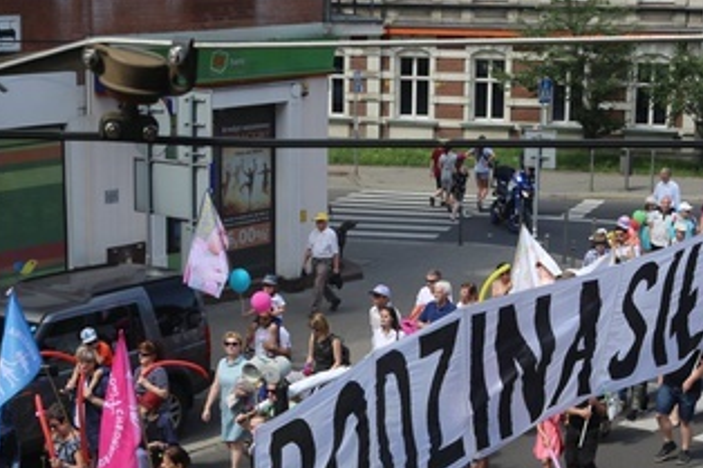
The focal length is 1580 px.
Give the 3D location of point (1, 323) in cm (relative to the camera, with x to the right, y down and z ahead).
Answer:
(-354, 90, 1581)

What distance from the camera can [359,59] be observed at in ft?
153

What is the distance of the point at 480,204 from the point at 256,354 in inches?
823

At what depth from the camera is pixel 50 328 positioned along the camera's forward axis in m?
15.8

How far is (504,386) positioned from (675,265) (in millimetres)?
2285

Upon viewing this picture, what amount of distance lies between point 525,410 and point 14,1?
12.4 metres

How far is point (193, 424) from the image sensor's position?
17811 mm

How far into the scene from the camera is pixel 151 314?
1677 centimetres

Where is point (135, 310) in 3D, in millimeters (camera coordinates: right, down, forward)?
(-2295, 808, 16688)

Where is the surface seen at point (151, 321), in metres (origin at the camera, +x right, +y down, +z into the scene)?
(-2.14, 0.93, 16.75)

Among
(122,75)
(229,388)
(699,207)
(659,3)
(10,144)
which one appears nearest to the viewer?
(122,75)

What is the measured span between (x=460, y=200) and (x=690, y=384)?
17865 millimetres

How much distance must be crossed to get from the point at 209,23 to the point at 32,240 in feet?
15.2

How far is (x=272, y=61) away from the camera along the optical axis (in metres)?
24.9

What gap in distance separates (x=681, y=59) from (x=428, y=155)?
7637 mm

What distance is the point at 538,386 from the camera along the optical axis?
11.6 m

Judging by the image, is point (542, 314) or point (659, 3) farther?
point (659, 3)

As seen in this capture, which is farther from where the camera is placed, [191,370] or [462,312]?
[191,370]

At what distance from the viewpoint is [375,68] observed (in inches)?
1838

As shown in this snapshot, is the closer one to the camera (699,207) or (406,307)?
(406,307)

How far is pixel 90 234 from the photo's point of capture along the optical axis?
74.7 ft

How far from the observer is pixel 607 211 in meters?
36.3

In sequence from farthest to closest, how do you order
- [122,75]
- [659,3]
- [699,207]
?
[659,3]
[699,207]
[122,75]
